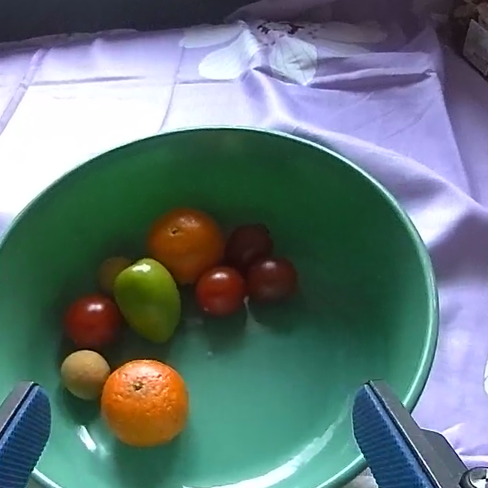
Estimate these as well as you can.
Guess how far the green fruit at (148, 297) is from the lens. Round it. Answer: It's roughly 24 cm from the lens.
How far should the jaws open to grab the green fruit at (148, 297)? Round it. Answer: Maybe 3 cm.
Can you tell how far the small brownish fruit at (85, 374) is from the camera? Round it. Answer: The camera is 22 cm from the small brownish fruit at (85, 374).
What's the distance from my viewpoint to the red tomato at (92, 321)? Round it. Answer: About 24 cm from the camera.
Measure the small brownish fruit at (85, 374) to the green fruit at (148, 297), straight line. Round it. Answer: roughly 5 cm
